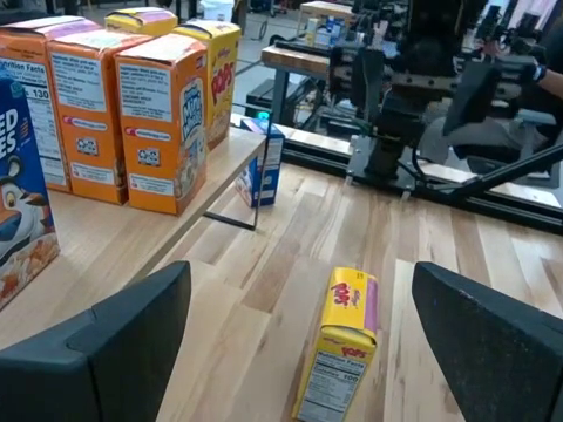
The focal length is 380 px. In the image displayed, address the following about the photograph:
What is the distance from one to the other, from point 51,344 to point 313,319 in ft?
1.296

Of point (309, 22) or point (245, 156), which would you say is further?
point (309, 22)

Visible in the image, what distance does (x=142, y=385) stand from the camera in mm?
76

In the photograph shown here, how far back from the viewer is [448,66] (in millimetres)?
361

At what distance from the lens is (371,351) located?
0.266 m

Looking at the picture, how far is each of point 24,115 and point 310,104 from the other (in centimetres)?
265.2

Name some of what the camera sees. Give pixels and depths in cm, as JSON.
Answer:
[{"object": "yellow box", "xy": [346, 345], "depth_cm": 26.8}]

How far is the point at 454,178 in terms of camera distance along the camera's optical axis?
0.781 meters

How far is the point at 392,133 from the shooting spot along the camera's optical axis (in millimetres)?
662

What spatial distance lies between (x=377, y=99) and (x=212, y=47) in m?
0.158

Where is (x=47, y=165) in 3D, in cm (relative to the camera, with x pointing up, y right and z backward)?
(3.6, -18.8, -29.9)

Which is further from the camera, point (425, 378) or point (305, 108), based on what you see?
point (305, 108)

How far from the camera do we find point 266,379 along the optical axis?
362mm

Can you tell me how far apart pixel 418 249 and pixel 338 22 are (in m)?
1.713

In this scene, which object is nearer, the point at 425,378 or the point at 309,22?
the point at 425,378

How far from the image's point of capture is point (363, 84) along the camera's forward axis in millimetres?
372

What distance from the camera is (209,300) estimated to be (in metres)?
0.433

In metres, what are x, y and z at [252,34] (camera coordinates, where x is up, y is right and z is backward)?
(2.457, -0.403, -5.281)
